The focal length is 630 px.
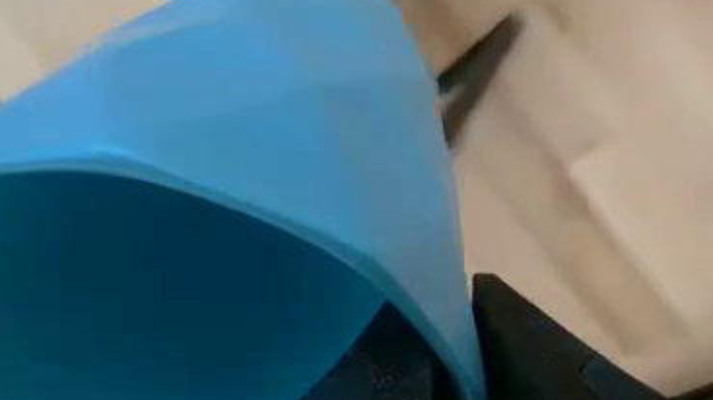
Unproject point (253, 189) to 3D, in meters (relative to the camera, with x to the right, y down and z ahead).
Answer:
(-0.011, -0.001, 0.070)

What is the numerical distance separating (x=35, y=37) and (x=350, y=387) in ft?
1.057

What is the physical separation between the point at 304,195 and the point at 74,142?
1.01 inches

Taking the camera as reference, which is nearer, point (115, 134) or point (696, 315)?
point (115, 134)

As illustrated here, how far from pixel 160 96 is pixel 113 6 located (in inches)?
9.54

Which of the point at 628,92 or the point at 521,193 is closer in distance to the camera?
the point at 628,92

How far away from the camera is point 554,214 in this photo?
0.389 meters

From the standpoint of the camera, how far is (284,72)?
9.6cm

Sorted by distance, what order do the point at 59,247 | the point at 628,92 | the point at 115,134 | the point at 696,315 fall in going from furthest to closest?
the point at 696,315, the point at 628,92, the point at 59,247, the point at 115,134

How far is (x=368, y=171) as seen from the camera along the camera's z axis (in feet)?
0.279

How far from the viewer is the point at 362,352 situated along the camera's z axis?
2.95 inches

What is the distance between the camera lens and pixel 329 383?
0.067 meters

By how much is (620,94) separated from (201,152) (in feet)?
1.042

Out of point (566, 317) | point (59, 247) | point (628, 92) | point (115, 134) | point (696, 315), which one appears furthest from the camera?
point (566, 317)

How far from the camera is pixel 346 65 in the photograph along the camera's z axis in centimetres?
10.9

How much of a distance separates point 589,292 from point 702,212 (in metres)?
0.089

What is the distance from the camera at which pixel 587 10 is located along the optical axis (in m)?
0.329

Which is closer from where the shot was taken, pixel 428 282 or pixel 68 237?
pixel 428 282

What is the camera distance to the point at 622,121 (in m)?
0.344

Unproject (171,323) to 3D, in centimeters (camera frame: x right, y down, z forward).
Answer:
(-3.7, 2.5, 13.1)

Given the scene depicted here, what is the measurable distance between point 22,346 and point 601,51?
1.027ft

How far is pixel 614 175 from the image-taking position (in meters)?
0.359

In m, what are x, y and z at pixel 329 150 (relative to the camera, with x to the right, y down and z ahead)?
(-0.003, -0.007, 0.084)
